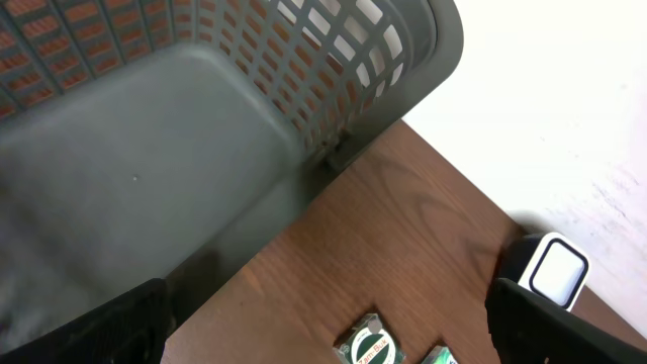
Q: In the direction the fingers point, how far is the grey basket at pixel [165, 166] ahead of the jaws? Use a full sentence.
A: The forward offset of the grey basket at pixel [165, 166] from the gripper's fingertips along the gripper's pointing direction is 0.261 m.
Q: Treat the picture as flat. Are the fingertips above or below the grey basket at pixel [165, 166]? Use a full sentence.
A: In the picture, the fingertips are below the grey basket at pixel [165, 166].
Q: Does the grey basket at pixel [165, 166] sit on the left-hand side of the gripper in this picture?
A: Yes.
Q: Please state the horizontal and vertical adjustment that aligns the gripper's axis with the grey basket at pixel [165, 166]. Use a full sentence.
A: To line the gripper up with the grey basket at pixel [165, 166] in its own frame, it should move 0.177 m to the left and 0.070 m down.
